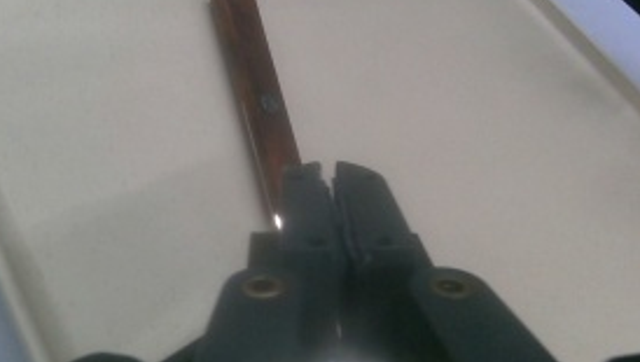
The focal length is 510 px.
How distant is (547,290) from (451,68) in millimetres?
118

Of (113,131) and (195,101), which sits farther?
(195,101)

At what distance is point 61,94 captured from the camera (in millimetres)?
137

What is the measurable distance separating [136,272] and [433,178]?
12.2cm

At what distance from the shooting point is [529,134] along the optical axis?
262 millimetres

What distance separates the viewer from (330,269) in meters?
0.076

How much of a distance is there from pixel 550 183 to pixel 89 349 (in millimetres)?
211

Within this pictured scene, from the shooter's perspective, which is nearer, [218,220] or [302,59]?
[218,220]

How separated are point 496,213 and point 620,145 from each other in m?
0.143

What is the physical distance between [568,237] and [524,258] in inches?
1.46

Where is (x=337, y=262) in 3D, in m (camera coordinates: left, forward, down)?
(-0.002, 0.077, 0.012)

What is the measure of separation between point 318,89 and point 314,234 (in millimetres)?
125

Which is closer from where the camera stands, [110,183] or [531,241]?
[110,183]

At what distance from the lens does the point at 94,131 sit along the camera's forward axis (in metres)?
0.136

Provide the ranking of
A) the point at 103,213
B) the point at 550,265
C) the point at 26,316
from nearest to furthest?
the point at 26,316 < the point at 103,213 < the point at 550,265

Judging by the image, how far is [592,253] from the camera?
0.228 metres

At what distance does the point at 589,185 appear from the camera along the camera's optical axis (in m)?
0.262

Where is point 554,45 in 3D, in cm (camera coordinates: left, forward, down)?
(-15.5, 34.9, -9.0)

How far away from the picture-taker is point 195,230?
13.6 cm

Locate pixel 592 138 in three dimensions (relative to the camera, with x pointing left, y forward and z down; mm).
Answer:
(-150, 293, -23)

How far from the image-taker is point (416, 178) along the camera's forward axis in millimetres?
197

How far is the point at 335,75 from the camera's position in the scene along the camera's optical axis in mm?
208

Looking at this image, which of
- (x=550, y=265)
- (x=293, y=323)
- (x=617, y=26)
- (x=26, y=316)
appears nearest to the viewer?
(x=293, y=323)
